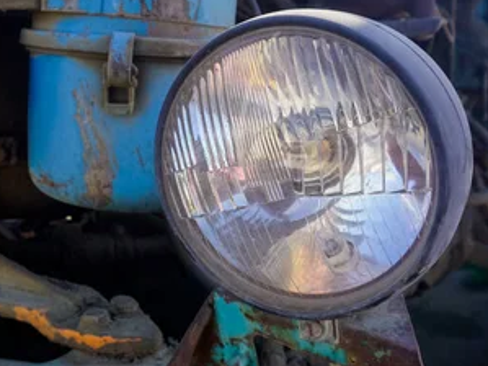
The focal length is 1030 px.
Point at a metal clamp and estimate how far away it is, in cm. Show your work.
Position in the image: (119, 75)
Endpoints: (118, 115), (121, 31)
Apparent size = sqrt((121 - 118)^2 + (115 - 31)^2) = 84 px
Physical size: about 7.5 cm
Depth = focal length * physical size / apparent size = 1030 * 7.5 / 84 = 92.0 cm
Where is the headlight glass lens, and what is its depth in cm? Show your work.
Position in the image: (294, 165)
Endpoints: (209, 54), (379, 280)
Apparent size = sqrt((379 - 209)^2 + (280 - 54)^2) = 283 px
Physical size: about 19.7 cm
Depth = focal length * physical size / apparent size = 1030 * 19.7 / 283 = 71.7 cm
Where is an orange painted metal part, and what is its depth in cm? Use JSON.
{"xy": [12, 293], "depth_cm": 100.2}
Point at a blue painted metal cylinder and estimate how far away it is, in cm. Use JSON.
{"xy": [123, 17], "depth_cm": 94.5}
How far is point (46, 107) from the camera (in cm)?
97.9
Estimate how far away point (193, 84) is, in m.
0.741
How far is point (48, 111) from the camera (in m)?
0.977
